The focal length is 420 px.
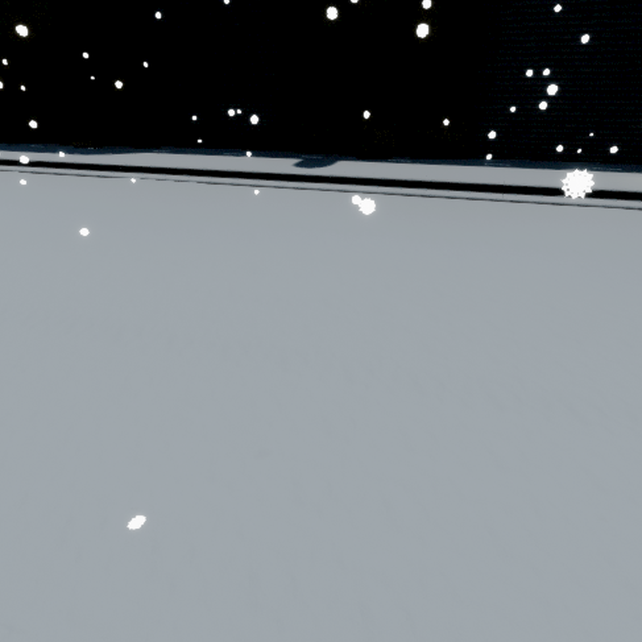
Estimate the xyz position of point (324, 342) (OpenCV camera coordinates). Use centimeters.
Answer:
(5, 21, 438)

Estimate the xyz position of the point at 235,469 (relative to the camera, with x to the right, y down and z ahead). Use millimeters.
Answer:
(-598, 1048, 3038)

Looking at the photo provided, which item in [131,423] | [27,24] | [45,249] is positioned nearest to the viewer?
[131,423]

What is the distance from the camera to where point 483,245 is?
656cm

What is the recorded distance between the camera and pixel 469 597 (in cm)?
224

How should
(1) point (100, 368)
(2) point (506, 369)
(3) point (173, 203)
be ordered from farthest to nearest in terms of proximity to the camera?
(3) point (173, 203)
(1) point (100, 368)
(2) point (506, 369)

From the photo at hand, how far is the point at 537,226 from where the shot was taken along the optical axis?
24.0 ft

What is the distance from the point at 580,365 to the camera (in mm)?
3860

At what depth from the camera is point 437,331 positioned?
4454 mm

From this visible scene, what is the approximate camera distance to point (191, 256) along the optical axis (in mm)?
6552

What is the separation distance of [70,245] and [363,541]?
6814mm

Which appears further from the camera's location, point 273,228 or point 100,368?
point 273,228

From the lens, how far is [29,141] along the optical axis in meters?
15.9

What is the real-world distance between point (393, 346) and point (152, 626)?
2.90 meters

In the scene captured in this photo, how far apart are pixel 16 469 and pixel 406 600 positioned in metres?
2.81

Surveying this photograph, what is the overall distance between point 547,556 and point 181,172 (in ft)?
37.7

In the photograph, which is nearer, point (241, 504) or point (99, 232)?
point (241, 504)

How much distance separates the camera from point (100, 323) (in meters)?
4.89

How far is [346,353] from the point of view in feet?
13.7

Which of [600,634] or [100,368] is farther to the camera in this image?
[100,368]

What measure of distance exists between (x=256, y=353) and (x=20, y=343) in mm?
2536

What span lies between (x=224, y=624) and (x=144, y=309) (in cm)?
376

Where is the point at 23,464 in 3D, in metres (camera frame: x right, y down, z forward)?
(-2.15, 1.04, 3.20)
